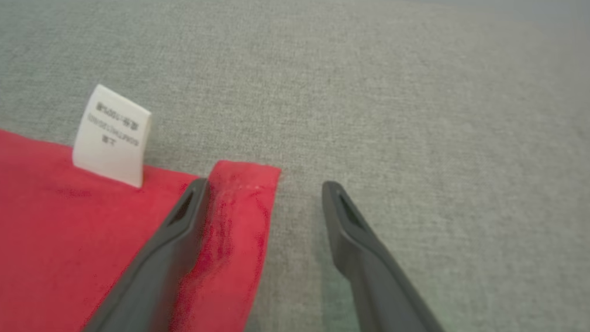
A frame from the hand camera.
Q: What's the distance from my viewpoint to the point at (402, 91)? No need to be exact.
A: 0.16 meters.
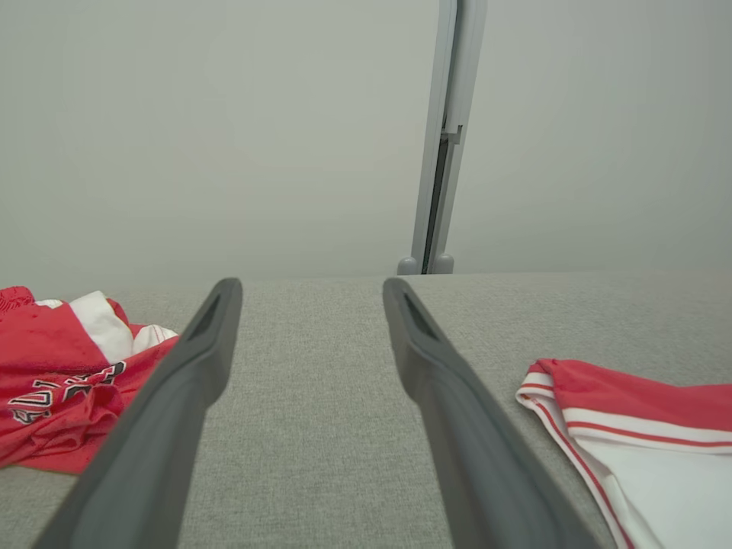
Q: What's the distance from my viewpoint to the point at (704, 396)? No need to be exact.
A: 0.26 meters.
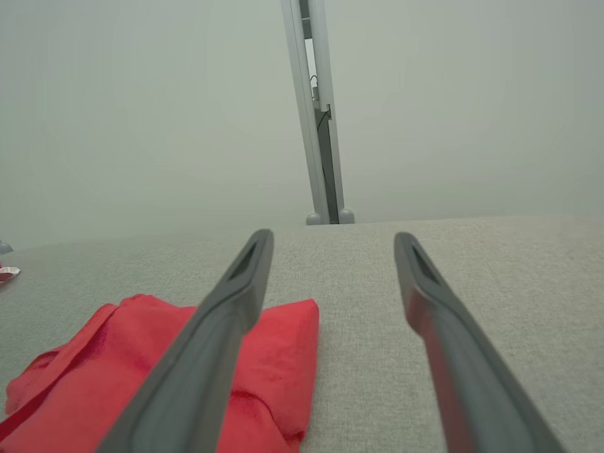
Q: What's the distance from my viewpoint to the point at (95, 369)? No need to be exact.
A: 0.20 meters.
